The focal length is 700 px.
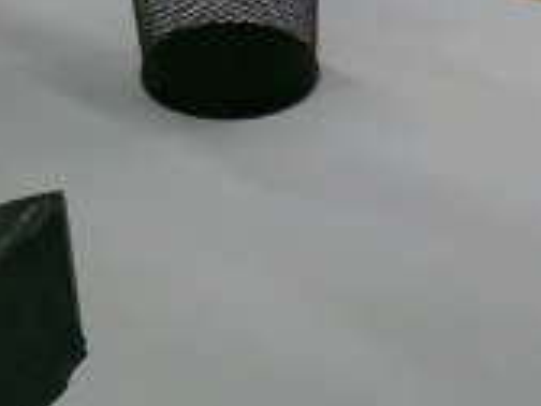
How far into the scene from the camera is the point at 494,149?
284mm

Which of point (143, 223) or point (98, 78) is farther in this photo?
point (98, 78)

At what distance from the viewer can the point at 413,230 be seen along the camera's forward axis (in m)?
0.247

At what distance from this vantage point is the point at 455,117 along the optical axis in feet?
0.995

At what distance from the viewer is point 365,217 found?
9.94 inches

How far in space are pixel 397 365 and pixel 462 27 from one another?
23.3 cm

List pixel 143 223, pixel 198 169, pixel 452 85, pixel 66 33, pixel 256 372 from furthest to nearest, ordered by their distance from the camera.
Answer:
1. pixel 66 33
2. pixel 452 85
3. pixel 198 169
4. pixel 143 223
5. pixel 256 372

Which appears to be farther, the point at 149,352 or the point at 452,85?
the point at 452,85

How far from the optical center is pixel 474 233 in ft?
0.805

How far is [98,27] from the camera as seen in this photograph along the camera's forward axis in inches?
14.64

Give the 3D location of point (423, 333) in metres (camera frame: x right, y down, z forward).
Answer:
(0.047, 0.040, 0.211)

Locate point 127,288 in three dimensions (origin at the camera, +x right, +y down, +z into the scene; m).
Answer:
(-0.045, 0.027, 0.228)

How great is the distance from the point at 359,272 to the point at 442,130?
0.095 metres

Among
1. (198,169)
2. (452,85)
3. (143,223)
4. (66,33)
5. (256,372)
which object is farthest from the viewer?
(66,33)

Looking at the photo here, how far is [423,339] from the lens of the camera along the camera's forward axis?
0.209 metres

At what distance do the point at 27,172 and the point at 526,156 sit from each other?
0.198 meters

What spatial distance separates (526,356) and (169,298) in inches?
4.35

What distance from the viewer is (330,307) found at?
8.68 inches

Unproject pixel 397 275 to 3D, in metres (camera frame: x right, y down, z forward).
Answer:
(0.043, 0.024, 0.230)

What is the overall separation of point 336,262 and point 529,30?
214 millimetres

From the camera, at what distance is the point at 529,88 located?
322 mm

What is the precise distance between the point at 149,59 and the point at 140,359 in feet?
0.476
